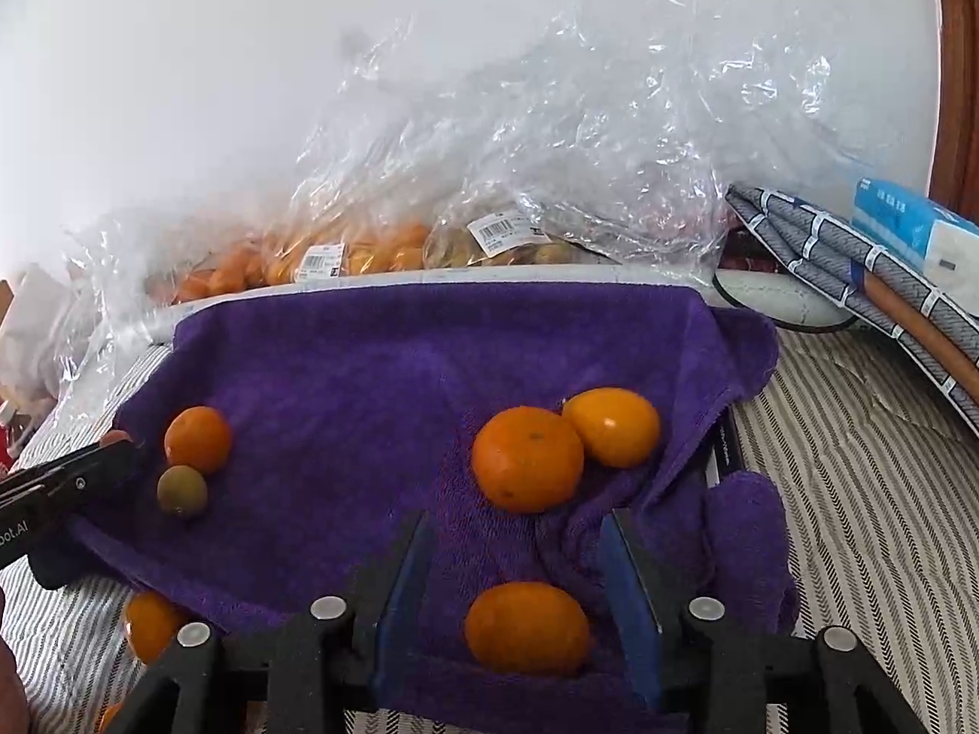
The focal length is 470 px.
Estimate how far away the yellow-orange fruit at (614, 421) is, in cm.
18.7
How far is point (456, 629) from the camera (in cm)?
14.0
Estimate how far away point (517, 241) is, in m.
0.314
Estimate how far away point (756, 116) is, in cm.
18.4
